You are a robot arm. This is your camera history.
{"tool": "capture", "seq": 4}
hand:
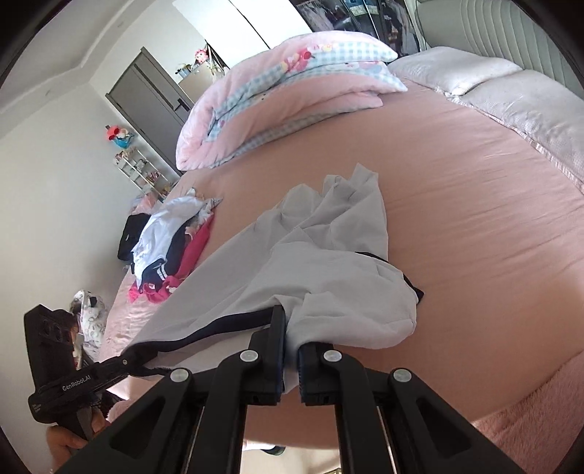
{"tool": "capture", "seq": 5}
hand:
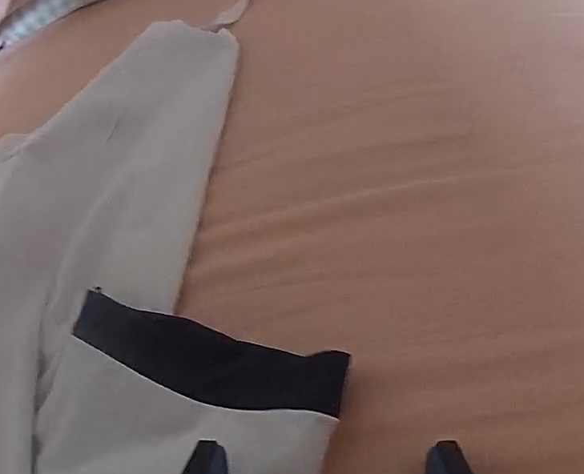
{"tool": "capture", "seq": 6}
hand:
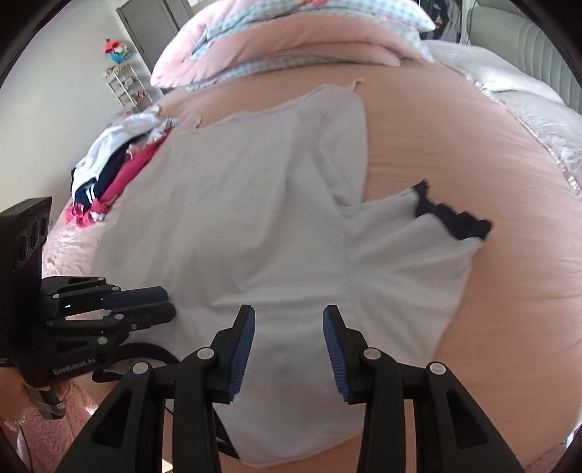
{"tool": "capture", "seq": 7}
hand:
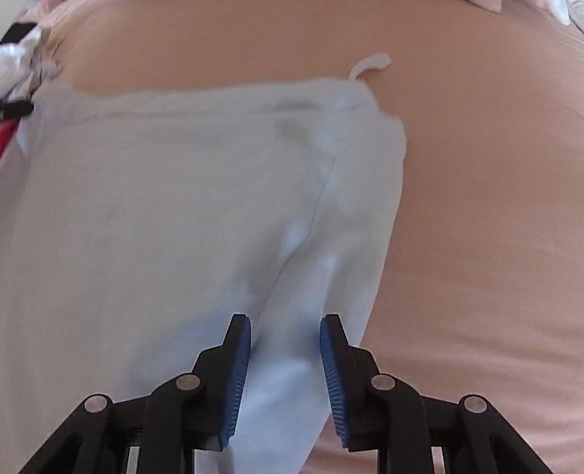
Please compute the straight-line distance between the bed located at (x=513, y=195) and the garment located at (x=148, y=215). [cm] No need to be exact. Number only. 21
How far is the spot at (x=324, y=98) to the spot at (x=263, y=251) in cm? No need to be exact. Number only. 10
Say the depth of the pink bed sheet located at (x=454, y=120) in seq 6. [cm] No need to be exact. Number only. 23
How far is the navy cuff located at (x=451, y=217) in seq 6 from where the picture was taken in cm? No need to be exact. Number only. 16
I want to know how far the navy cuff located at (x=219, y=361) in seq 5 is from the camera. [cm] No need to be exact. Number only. 15
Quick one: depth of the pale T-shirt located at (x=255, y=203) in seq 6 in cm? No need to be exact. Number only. 22
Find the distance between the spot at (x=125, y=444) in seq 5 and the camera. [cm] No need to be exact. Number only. 14
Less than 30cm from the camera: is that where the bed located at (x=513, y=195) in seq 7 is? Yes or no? Yes
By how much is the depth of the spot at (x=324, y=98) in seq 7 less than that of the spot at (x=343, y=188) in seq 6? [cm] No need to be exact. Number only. 3
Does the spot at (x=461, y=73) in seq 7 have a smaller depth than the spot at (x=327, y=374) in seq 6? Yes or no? No
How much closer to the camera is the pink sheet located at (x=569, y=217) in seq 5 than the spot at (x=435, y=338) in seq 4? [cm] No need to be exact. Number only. 4
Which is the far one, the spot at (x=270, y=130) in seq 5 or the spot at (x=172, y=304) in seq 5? spot at (x=270, y=130) in seq 5
